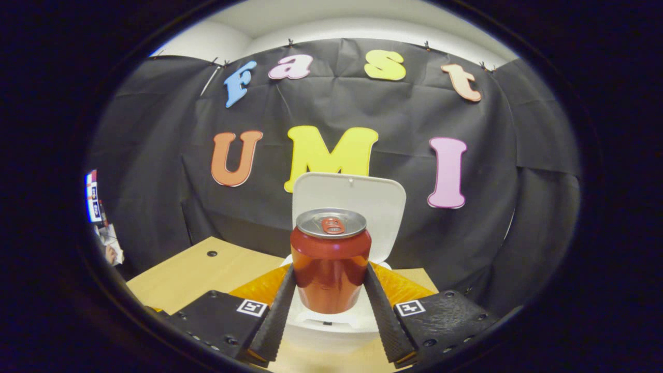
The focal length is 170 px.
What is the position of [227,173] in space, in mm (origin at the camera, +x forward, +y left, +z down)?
(675, 508, -100)

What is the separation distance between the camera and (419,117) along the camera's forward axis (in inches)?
20.75

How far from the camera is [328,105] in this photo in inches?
23.12

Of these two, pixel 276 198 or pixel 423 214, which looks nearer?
pixel 423 214

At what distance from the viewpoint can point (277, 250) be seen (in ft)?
2.306

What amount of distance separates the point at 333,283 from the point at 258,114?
2.608 feet

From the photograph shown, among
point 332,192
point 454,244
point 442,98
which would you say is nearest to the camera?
point 332,192

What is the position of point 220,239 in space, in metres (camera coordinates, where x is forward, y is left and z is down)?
(0.753, 0.645, 0.308)

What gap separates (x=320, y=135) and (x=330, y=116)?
9.6 cm

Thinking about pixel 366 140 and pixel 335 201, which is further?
pixel 366 140

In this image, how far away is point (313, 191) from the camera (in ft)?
0.896

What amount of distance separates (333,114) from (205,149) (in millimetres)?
705

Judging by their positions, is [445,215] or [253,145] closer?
[445,215]

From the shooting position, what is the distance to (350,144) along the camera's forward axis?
590 mm

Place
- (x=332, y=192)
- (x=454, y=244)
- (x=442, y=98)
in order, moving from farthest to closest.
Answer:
(x=454, y=244) → (x=442, y=98) → (x=332, y=192)

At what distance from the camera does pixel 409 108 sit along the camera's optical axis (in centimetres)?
53.2

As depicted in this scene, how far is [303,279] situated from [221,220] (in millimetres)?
836

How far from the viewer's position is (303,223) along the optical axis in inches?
4.41

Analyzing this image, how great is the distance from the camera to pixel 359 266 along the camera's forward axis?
106 millimetres

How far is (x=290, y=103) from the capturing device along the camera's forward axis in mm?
605

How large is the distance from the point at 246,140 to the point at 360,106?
1.718ft

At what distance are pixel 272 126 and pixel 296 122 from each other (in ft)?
0.367

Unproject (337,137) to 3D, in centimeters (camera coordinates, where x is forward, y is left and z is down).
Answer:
(59.5, -1.7, -23.4)
